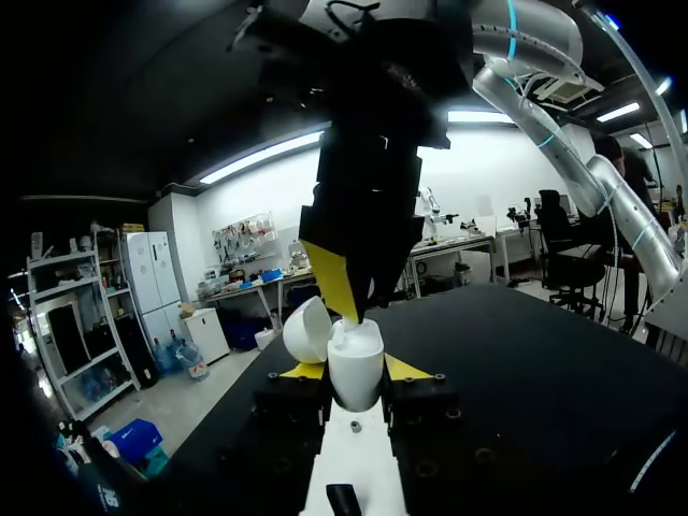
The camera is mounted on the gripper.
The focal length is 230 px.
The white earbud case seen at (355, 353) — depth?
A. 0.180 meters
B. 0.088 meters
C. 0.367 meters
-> B. 0.088 meters
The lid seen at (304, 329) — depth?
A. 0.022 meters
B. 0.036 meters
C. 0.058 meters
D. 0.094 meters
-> D. 0.094 meters
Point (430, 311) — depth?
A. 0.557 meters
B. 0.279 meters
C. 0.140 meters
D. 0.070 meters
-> A. 0.557 meters
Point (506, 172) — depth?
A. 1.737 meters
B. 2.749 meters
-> B. 2.749 meters
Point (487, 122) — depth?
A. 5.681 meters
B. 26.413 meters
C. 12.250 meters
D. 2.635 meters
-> D. 2.635 meters
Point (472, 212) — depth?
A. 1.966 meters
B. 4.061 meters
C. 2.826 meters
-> C. 2.826 meters
